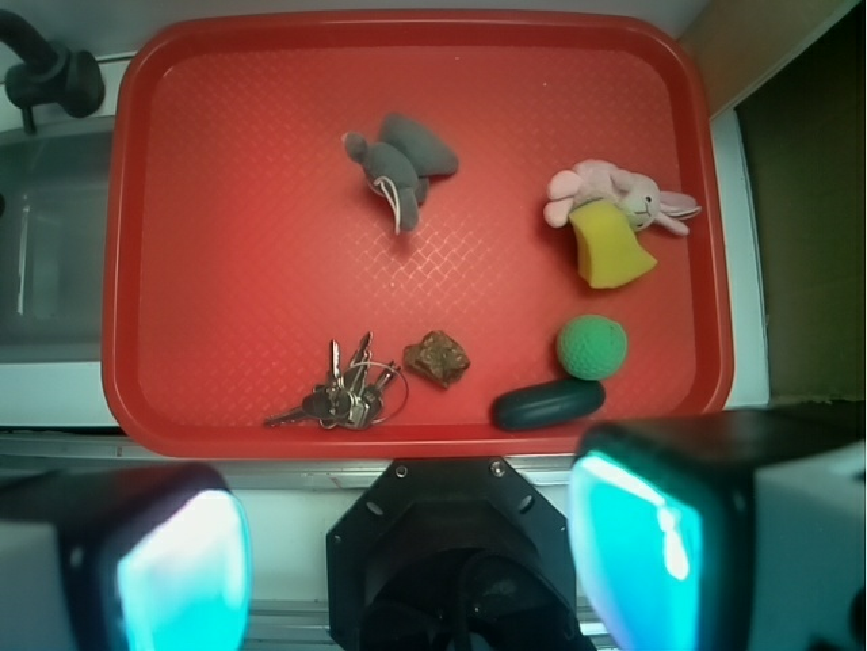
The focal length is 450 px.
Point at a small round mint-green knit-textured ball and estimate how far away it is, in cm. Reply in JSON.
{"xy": [592, 345], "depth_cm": 27.2}
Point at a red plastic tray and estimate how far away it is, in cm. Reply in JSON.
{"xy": [205, 204], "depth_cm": 31.2}
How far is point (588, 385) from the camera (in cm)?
28.5
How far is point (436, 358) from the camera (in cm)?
28.8
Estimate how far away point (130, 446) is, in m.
0.30
